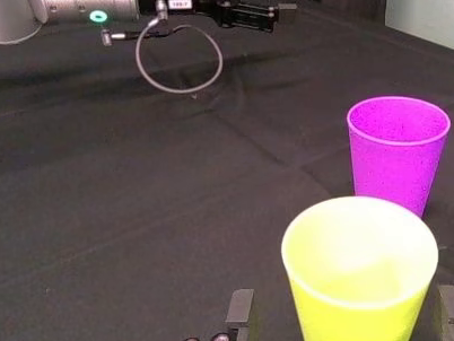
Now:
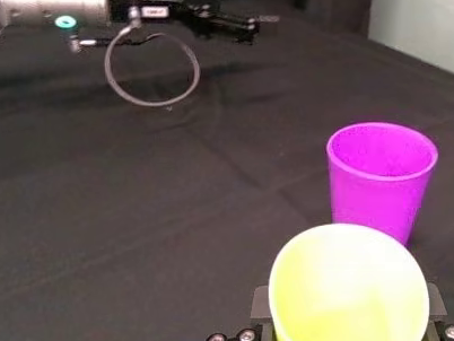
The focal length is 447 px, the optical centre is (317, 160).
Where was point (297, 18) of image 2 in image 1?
[314, 9]
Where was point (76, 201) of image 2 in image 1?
[114, 181]
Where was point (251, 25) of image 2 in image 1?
[271, 13]
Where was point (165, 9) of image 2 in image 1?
[189, 1]
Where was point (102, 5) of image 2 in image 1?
out of view
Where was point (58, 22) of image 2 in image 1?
[92, 16]
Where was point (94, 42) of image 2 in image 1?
[124, 35]
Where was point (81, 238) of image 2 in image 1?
[121, 213]
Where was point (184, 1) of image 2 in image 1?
out of view
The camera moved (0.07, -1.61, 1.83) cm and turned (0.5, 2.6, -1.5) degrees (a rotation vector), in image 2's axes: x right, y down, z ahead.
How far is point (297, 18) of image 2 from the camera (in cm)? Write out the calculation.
Same point in image 1: (314, 9)
Lens distortion: small
Without the rotation = (314, 9) rotated by (-0.5, -2.6, 1.5) degrees = (298, 13)
Shift in y = 13 - 18 = -5 px, too small to triangulate
Depth ≈ 78.6 cm
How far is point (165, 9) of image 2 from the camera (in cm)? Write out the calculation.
Same point in image 1: (189, 1)
Lens distortion: small
Without the rotation = (189, 1) rotated by (-0.5, -2.6, 1.5) degrees = (171, 0)
Shift in y = 0 - 9 = -9 px, too small to triangulate
Depth ≈ 39.8 cm
